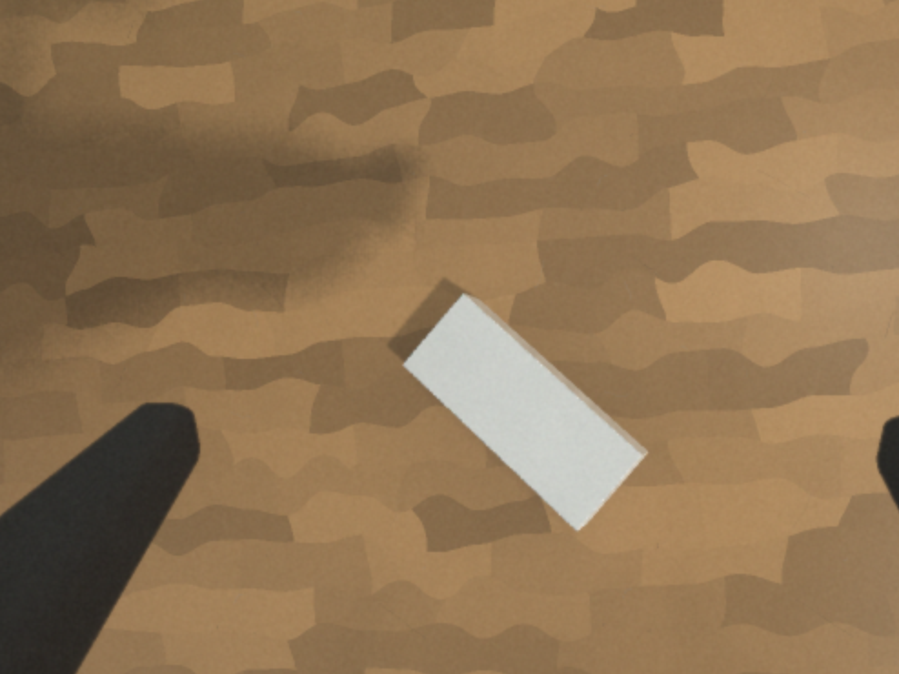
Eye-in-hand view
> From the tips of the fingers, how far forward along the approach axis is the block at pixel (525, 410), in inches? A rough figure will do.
About 7 in.
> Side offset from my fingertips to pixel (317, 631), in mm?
Left by 94 mm.
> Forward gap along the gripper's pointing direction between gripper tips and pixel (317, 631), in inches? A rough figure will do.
About 6 in.
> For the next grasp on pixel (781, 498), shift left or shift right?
Right.
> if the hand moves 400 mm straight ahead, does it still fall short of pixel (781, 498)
No.
